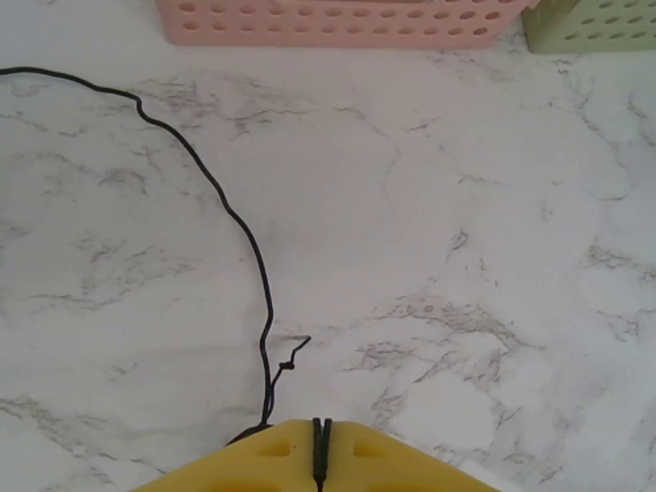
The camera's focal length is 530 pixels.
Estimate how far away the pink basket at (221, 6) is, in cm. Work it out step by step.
Actual size ≈ 19.1 cm
Edges: (158, 7), (525, 7)
Apparent size = 525 − 158 = 367 px
Distance from the camera = focal length × actual size / apparent size = 530 × 19.1 / 367 = 27.6 cm
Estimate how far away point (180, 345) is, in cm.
27.3
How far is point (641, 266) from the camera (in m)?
0.317
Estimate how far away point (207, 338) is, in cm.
27.6
